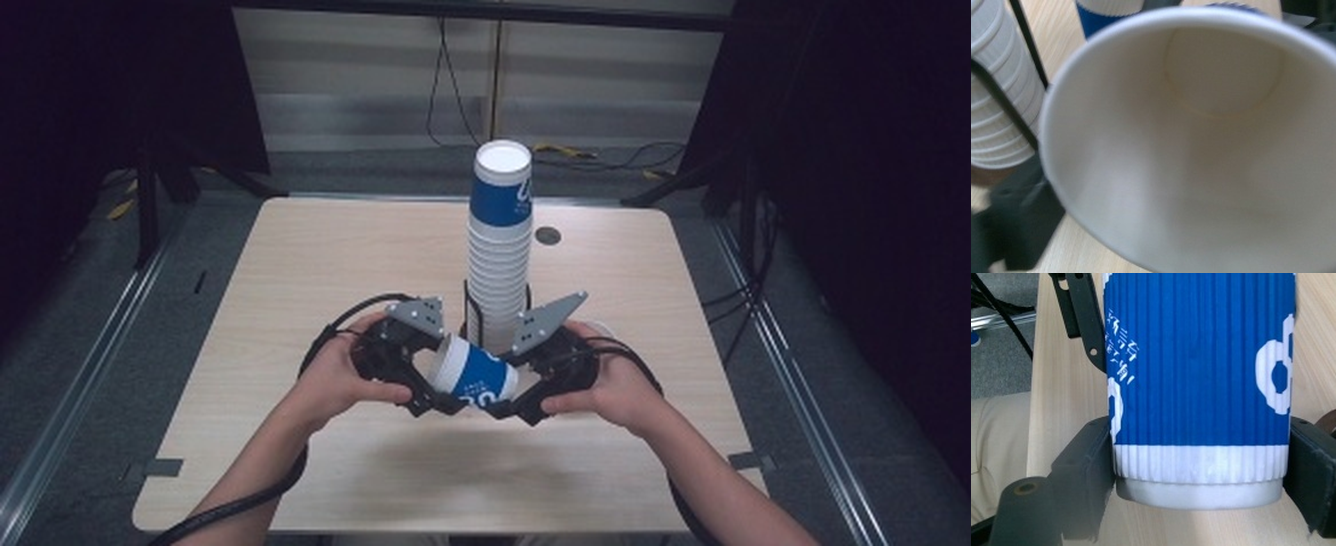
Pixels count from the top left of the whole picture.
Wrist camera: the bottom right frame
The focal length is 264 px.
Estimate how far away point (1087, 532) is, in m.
0.072
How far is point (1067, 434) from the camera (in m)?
0.233
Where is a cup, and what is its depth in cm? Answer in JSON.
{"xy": [1201, 364], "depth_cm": 6.9}
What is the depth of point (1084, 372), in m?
0.264
